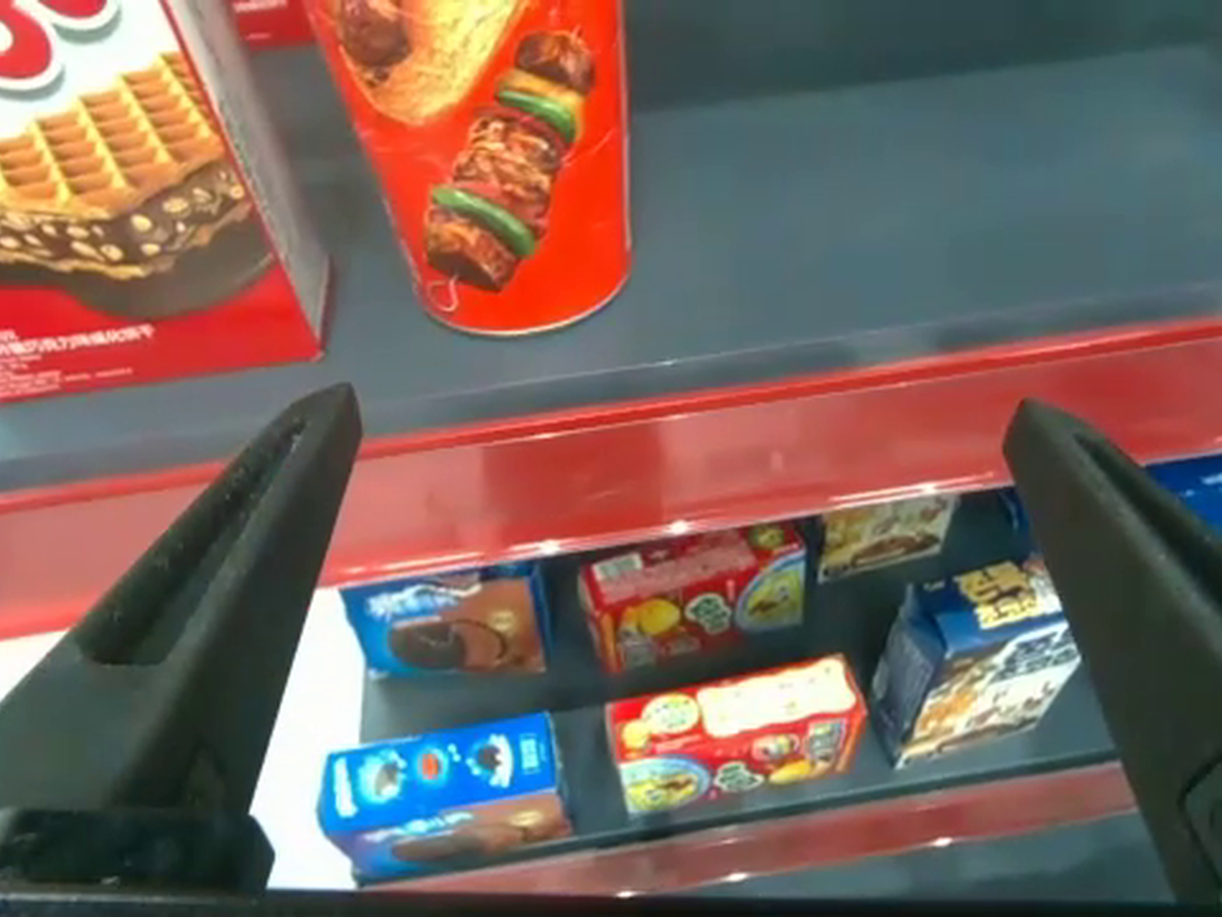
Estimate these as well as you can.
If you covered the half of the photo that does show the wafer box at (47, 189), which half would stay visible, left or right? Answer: Right.
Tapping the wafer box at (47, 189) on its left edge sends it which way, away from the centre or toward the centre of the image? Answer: Toward the centre.
